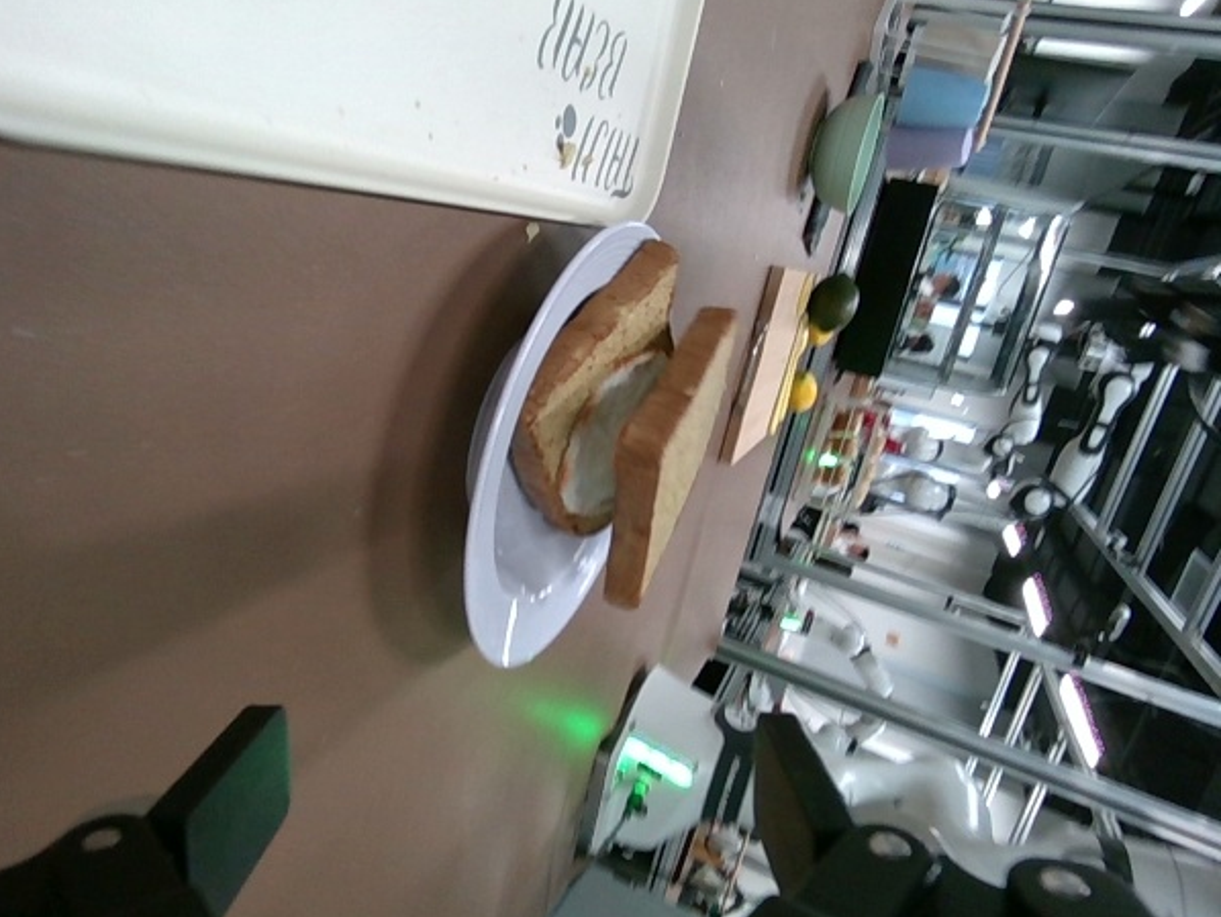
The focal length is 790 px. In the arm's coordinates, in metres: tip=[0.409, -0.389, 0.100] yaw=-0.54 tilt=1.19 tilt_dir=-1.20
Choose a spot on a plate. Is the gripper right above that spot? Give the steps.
Plate: at (523, 581)
Where the gripper would land: (149, 582)
Gap right in the picture ≈ 0.147 m
Gap up in the picture ≈ -0.140 m
Picture right, in the arm's axes = (cos(yaw), sin(yaw)) = (cos(-0.54), sin(-0.54)) = (0.858, -0.514)
Picture up, in the arm's axes = (-sin(yaw), cos(yaw)) = (0.514, 0.858)
Move = gap right × picture right + gap up × picture up = 0.147 × (0.858, -0.514) + (-0.140) × (0.514, 0.858) = (0.054, -0.196) m
Goal = tip + move = (0.409, -0.389) + (0.054, -0.196) = (0.463, -0.585) m
Length of the move = √(0.054² + (-0.196)²) = 0.203 m
Lined up (within 0.02 m)? 0.203 ≥ 0.02, so no
